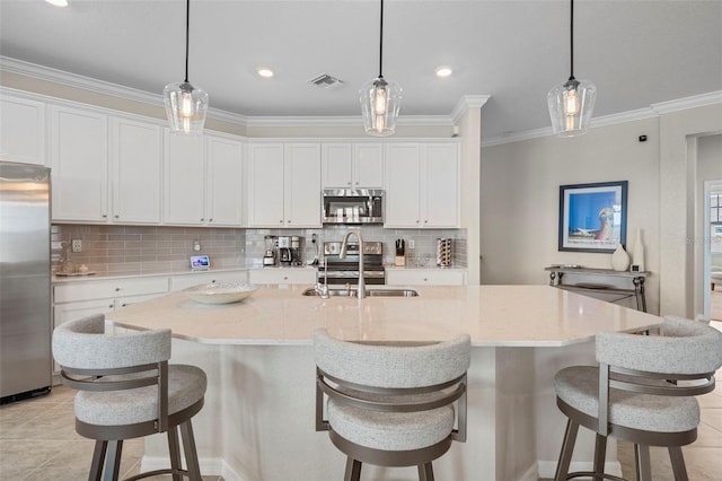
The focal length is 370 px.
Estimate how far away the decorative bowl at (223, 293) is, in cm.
199.0
